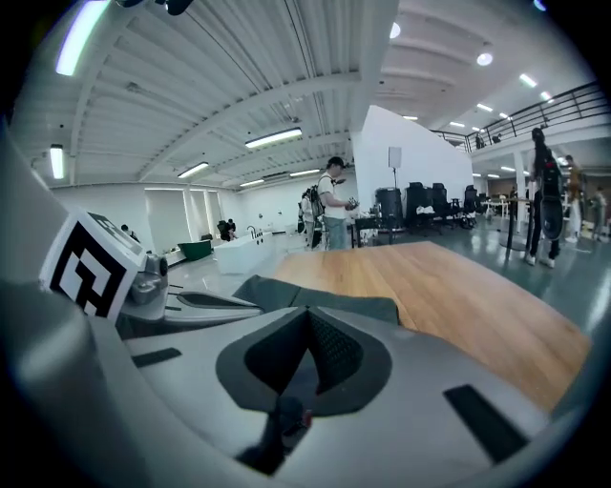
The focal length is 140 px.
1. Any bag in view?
yes
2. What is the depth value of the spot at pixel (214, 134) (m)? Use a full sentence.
The spot at pixel (214, 134) appears at a camera distance of 2.37 metres.
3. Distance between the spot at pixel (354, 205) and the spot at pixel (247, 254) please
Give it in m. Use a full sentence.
The vector from the spot at pixel (354, 205) to the spot at pixel (247, 254) has a length of 2.39 metres.
